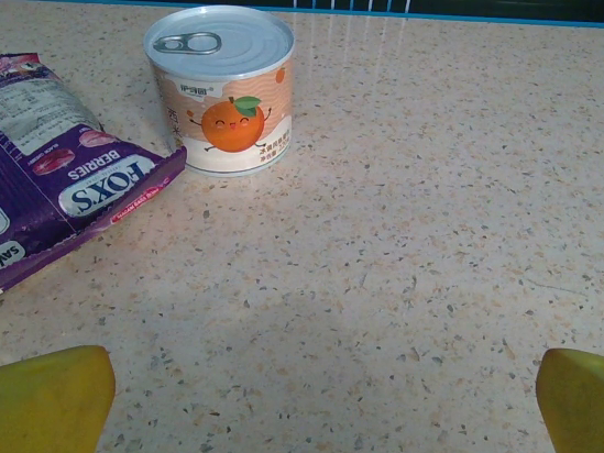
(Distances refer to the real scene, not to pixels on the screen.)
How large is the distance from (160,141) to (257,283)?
0.119 meters

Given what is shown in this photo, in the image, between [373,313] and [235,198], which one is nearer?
[373,313]

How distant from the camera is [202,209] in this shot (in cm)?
22.3

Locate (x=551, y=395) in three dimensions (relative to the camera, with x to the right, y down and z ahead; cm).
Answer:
(5.2, 3.5, 8.8)

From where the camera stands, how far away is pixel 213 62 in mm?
202

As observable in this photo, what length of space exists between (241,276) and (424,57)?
0.800ft

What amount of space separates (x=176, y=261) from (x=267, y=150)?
79 mm

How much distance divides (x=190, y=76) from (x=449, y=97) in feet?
0.617

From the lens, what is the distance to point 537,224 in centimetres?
22.2

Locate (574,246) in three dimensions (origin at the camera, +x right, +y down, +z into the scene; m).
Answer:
(0.140, 0.010, 0.213)

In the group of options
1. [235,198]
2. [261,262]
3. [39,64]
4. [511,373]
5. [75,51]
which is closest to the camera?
[511,373]

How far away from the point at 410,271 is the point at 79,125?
0.174m

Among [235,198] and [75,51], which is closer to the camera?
[235,198]

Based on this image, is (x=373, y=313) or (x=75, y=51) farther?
(x=75, y=51)

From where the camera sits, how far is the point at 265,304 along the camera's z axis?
18.8 cm

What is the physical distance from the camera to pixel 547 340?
18.0 centimetres

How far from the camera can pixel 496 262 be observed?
8.10 inches

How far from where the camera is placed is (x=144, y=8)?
377 millimetres

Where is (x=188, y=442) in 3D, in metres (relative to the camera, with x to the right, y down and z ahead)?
(-0.040, 0.076, 0.153)

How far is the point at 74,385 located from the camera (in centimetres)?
8.4

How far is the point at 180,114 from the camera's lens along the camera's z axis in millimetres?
215

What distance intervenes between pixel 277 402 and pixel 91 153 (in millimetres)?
139

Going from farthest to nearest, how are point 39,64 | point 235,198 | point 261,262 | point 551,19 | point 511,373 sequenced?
point 551,19, point 39,64, point 235,198, point 261,262, point 511,373
